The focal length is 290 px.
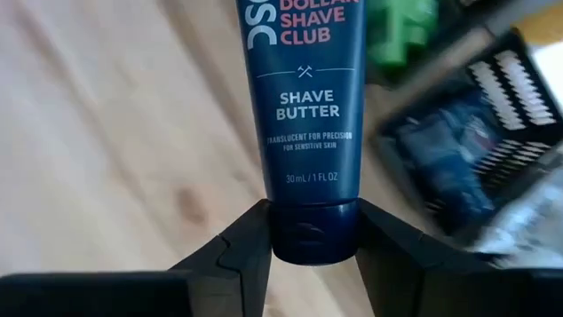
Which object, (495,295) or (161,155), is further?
(161,155)

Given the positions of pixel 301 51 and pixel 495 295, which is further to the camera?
pixel 301 51

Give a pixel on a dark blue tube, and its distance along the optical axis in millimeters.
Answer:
[304,105], 82 millimeters

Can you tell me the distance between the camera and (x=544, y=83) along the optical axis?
0.24m

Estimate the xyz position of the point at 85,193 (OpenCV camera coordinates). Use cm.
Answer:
(-15.8, 2.8, 23.3)

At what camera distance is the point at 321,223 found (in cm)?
8.5

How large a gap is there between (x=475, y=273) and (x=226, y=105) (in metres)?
0.23

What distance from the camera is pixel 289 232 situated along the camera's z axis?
8.7 centimetres

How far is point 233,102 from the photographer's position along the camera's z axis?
251 mm

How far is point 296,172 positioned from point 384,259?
33 millimetres

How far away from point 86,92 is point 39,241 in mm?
123

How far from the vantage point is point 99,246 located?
23.4cm

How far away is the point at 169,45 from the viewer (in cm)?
24.3

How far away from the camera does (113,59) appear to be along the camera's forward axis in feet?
0.78

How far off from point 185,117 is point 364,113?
16.1 cm

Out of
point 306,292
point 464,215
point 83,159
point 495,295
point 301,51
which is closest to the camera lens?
point 495,295

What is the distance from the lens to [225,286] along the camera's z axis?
49 mm

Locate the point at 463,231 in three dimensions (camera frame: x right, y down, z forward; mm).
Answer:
(140, 56, 216)
